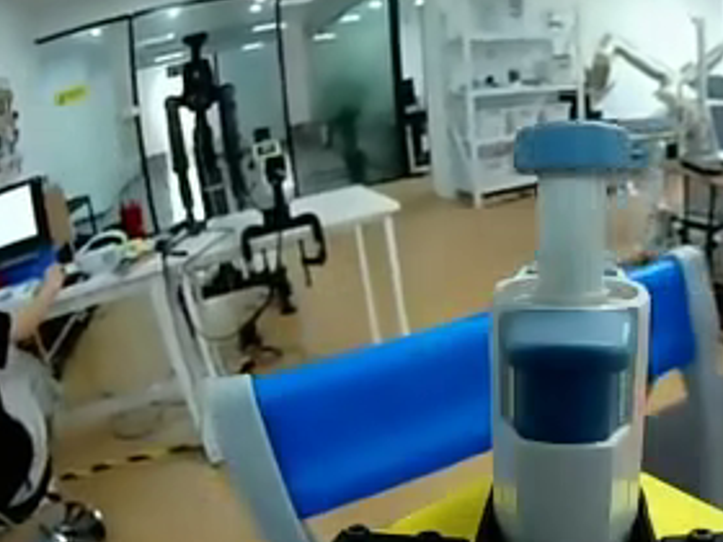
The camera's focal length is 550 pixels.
Q: Tell me the distance from the viewpoint to pixel <393, 316>. (in feet) Roughly is fine.
A: 9 feet
Q: how far away is pixel <135, 65> from the camera in this shot
(in feet) Roughly is fine.
A: 17 feet
Q: In terms of depth, which comes first from the camera: pixel <218, 207> or pixel <670, 42>?
A: Pixel <218, 207>
Q: Tell me whether pixel <114, 130> is closer to the camera than pixel <703, 316>.
A: No
Q: Pixel <393, 316> to pixel <135, 65>, how far (feet)? Roughly is fine.
A: 14 feet
